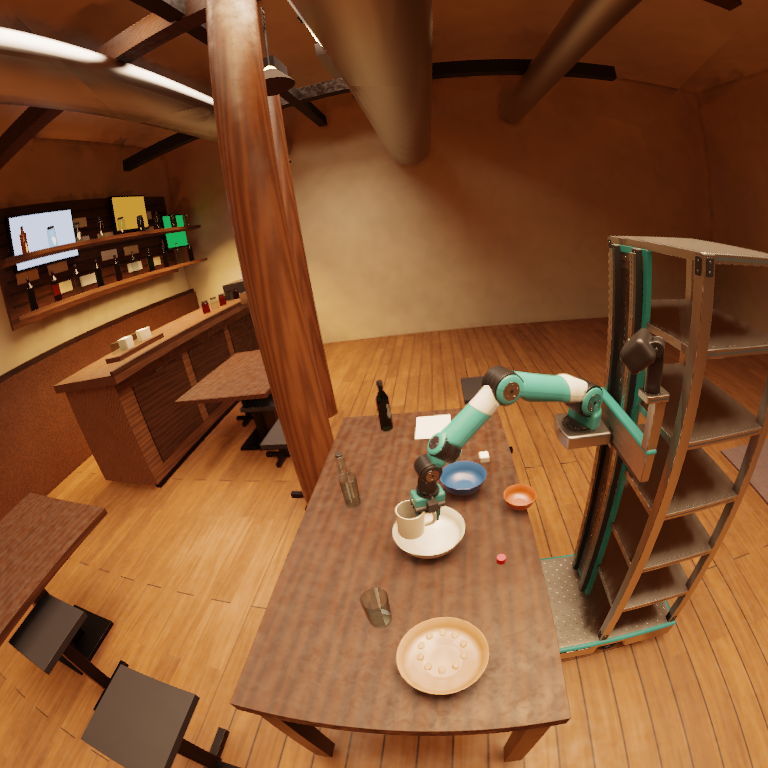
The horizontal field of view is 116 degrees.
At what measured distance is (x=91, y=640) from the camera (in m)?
1.43

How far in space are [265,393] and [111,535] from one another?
183.1 centimetres

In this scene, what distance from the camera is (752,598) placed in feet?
3.54

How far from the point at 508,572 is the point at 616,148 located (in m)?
6.52

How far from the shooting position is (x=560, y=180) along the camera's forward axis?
4892mm

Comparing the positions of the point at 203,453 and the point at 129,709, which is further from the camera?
the point at 203,453

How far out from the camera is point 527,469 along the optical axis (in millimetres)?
2592

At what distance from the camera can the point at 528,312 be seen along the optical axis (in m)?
5.84

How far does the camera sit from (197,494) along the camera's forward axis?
9.381 ft

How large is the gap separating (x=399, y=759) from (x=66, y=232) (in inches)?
218.15

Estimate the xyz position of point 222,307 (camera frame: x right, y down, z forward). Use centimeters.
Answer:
(-212.5, -100.6, 462.0)

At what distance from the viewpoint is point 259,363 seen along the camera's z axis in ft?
11.29

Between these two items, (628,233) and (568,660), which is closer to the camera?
(568,660)

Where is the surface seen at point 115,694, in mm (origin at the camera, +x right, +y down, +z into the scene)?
(-911, 1054, 742)

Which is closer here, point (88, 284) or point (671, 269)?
point (88, 284)

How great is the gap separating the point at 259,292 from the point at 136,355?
6.966 ft

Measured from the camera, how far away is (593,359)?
4173 mm

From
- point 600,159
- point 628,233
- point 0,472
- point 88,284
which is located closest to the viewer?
point 0,472

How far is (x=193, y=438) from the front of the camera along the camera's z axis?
3.53 meters

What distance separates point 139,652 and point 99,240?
14.152 ft

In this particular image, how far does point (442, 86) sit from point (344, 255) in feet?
10.49

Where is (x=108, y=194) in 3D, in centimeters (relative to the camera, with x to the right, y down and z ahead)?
(-411.7, -283.2, 412.4)

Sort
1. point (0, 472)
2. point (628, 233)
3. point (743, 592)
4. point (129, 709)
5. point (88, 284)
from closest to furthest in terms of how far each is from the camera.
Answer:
1. point (129, 709)
2. point (743, 592)
3. point (0, 472)
4. point (88, 284)
5. point (628, 233)
